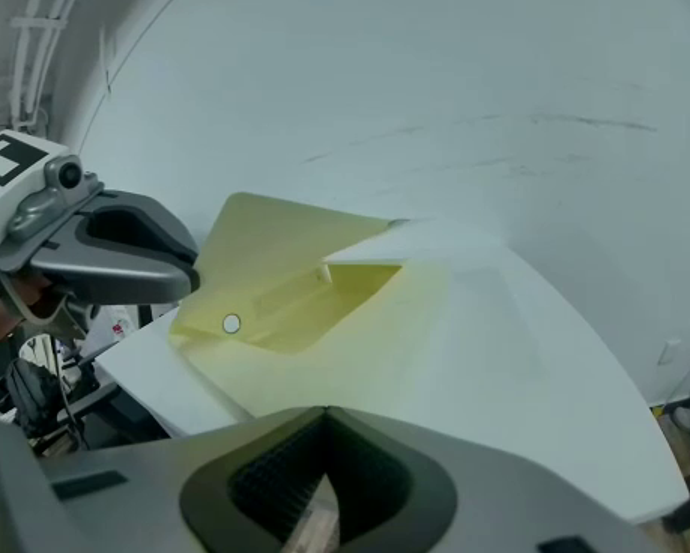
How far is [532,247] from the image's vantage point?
50.5cm

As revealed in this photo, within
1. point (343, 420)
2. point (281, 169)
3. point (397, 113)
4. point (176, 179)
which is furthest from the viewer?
point (176, 179)

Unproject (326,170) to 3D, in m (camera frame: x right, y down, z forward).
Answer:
(-0.049, -0.303, 0.626)

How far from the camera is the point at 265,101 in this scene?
1.978 feet

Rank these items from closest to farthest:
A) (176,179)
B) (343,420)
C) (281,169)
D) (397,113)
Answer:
(343,420), (397,113), (281,169), (176,179)

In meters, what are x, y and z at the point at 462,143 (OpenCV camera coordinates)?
(0.283, -0.326, 0.489)

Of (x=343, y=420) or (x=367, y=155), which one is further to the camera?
(x=367, y=155)

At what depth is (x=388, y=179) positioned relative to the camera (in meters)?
0.581

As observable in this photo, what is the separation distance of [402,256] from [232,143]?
68.4 cm

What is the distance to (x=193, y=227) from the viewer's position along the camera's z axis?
902 millimetres

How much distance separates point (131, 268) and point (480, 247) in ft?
2.144

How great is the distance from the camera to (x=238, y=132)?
2.196ft

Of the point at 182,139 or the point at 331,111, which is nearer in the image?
the point at 331,111

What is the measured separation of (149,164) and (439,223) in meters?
1.327

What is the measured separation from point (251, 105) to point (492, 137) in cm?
69.6

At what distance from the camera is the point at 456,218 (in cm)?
55.6

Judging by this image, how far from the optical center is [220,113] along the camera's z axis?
0.663 metres

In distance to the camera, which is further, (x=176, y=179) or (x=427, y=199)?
(x=176, y=179)

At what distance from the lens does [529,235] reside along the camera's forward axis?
499mm

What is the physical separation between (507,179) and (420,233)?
10.23 inches

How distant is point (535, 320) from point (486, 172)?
419mm

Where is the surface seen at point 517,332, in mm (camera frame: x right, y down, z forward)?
(197, 59, 219)

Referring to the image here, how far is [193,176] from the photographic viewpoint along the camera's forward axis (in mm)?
803
